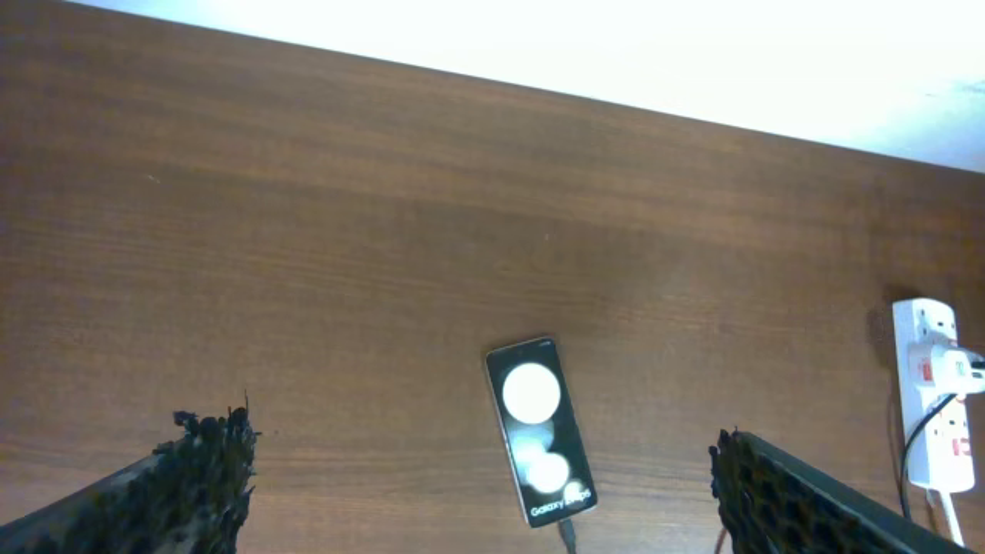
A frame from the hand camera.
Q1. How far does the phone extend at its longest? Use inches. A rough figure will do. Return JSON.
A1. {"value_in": 6}

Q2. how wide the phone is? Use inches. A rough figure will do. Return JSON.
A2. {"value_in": 3}

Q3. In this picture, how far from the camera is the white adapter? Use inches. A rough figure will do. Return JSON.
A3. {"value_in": 20}

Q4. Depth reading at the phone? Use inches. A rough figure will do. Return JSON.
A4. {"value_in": 18}

